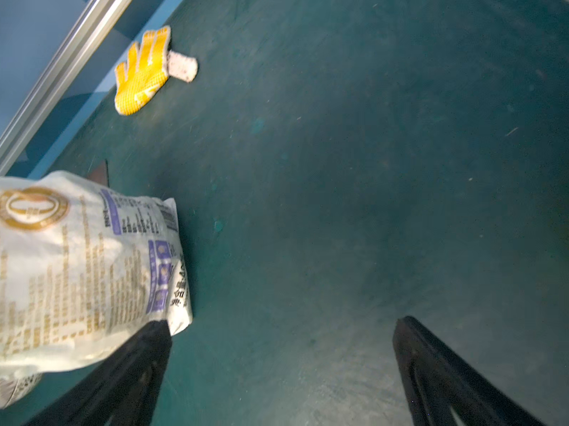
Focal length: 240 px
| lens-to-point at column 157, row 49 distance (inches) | 14.4 |
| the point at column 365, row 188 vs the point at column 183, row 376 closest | point at column 365, row 188 |
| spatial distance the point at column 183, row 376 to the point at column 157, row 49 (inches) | 17.1 |
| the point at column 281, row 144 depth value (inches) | 10.1 |
